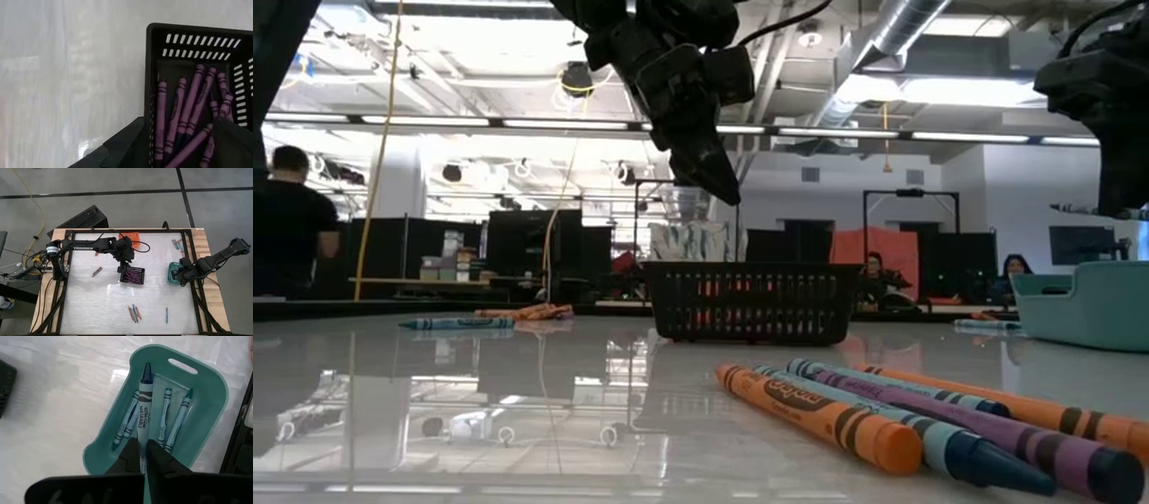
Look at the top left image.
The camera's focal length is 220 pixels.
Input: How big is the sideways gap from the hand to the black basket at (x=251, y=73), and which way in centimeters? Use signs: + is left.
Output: -7.9
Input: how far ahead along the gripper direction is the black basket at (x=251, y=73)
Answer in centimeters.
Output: 11.5
